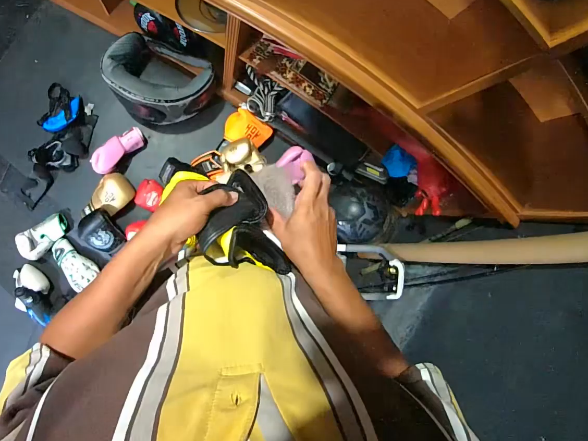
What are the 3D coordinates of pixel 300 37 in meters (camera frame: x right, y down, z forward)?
(0.027, -0.395, 0.620)

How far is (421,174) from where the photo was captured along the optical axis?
3.393 ft

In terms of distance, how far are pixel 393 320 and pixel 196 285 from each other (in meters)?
0.998

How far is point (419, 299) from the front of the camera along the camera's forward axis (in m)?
1.101

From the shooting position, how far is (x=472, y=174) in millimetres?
747

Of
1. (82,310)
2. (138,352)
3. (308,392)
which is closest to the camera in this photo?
(308,392)

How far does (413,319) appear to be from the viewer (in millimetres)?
1067

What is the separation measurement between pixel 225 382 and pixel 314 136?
3.826ft

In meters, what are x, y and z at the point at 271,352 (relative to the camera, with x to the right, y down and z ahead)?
(-0.016, 0.119, 0.271)

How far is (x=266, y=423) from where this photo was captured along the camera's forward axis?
0.622ft

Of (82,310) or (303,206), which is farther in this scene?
(303,206)

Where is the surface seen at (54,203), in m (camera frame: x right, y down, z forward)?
(-1.114, -0.049, 1.198)

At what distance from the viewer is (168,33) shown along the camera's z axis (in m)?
1.070

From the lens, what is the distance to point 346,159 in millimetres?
1292

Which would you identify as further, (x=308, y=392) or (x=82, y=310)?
(x=82, y=310)

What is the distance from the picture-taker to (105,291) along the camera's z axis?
31.6 cm

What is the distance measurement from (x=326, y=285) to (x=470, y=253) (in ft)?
2.519

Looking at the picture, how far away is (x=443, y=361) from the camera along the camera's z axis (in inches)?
32.60

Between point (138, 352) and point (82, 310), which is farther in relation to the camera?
point (82, 310)

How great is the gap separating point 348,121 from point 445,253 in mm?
579

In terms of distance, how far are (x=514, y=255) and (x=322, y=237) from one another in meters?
0.715

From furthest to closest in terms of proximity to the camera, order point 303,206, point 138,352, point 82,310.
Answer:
point 303,206 > point 82,310 > point 138,352

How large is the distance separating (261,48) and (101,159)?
76.5cm
